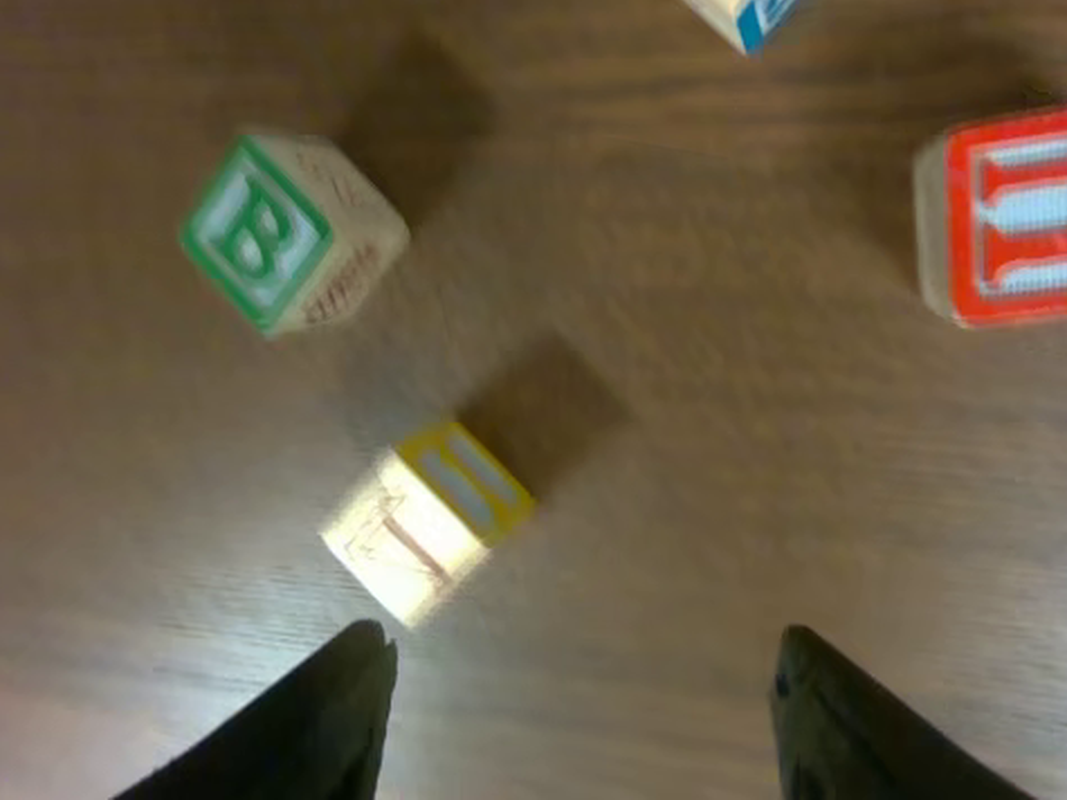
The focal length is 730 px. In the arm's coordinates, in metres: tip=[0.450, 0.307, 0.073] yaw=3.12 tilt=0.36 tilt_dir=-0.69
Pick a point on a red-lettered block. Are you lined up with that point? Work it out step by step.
Red-lettered block: at (1045, 189)
Where the gripper would land: (677, 475)
Error right in the image ~ 0.060 m
Error up in the image ~ 0.061 m
Image right, in the arm's axes = (cos(yaw), sin(yaw)) = (cos(3.12), sin(3.12)) = (-1.000, 0.022)
Image up, in the arm's axes = (-sin(yaw), cos(yaw)) = (-0.022, -1.000)
Move = error right * image right + error up * image up = 0.060 * (-1.000, 0.022) + 0.061 * (-0.022, -1.000) = (-0.061, -0.060) m
New position = tip + move = (0.450, 0.307) + (-0.061, -0.060) = (0.389, 0.247) m
Length of the move = sqrt((-0.061)**2 + (-0.060)**2) = 0.086 m
Lined up (within 0.02 m)? 0.086 >= 0.02, so no
